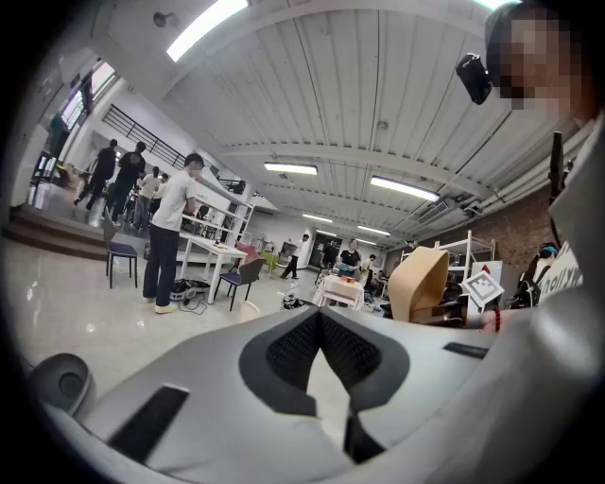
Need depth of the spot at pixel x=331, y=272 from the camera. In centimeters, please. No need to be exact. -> 357 centimeters.
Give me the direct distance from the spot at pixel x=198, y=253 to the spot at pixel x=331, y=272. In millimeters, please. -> 3412 millimeters.
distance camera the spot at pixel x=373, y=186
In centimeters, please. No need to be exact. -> 292 centimeters.
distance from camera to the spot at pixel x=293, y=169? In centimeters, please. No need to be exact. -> 252 centimeters.
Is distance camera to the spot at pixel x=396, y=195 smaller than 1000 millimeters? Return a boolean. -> False
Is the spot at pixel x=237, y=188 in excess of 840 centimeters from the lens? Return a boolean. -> False
